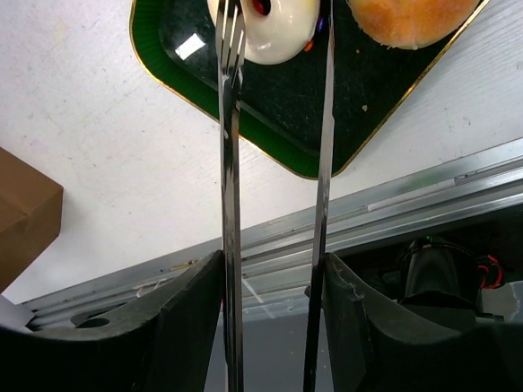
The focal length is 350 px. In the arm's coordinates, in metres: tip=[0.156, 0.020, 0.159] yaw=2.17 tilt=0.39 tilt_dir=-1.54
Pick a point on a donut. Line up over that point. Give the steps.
Donut: pixel (269, 27)
Where the gripper would land: (346, 124)
Error right in the picture ≈ -0.046 m
Error up in the picture ≈ 0.066 m
Picture right, in the arm's axes = (cos(yaw), sin(yaw)) = (cos(2.17), sin(2.17)) = (-0.564, 0.826)
Picture up, in the arm's axes = (-sin(yaw), cos(yaw)) = (-0.826, -0.564)
Move = error right × picture right + error up × picture up = -0.046 × (-0.564, 0.826) + 0.066 × (-0.826, -0.564) = (-0.029, -0.075) m
New position = tip + move = (0.156, 0.020) + (-0.029, -0.075) = (0.127, -0.055) m
Length of the move = √((-0.029)² + (-0.075)²) = 0.080 m
Lined up to begin with (within 0.02 m)? 0.080 ≥ 0.02, so no
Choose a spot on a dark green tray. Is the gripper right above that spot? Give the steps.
Dark green tray: pixel (359, 99)
Where the gripper would land: (346, 124)
Error right in the picture ≈ 0.006 m
Error up in the picture ≈ 0.020 m
Picture right, in the arm's axes = (cos(yaw), sin(yaw)) = (cos(2.17), sin(2.17)) = (-0.564, 0.826)
Picture up, in the arm's axes = (-sin(yaw), cos(yaw)) = (-0.826, -0.564)
Move = error right × picture right + error up × picture up = 0.006 × (-0.564, 0.826) + 0.020 × (-0.826, -0.564) = (-0.020, -0.006) m
New position = tip + move = (0.156, 0.020) + (-0.020, -0.006) = (0.136, 0.014) m
Length of the move = √((-0.020)² + (-0.006)²) = 0.021 m
Lined up (within 0.02 m)? 0.021 ≥ 0.02, so no
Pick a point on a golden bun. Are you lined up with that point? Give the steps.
Golden bun: pixel (408, 18)
Where the gripper would land: (346, 124)
Error right in the picture ≈ 0.031 m
Error up in the picture ≈ 0.077 m
Picture right, in the arm's axes = (cos(yaw), sin(yaw)) = (cos(2.17), sin(2.17)) = (-0.564, 0.826)
Picture up, in the arm's axes = (-sin(yaw), cos(yaw)) = (-0.826, -0.564)
Move = error right × picture right + error up × picture up = 0.031 × (-0.564, 0.826) + 0.077 × (-0.826, -0.564) = (-0.081, -0.018) m
New position = tip + move = (0.156, 0.020) + (-0.081, -0.018) = (0.075, 0.002) m
Length of the move = √((-0.081)² + (-0.018)²) = 0.083 m
Lined up (within 0.02 m)? 0.083 ≥ 0.02, so no
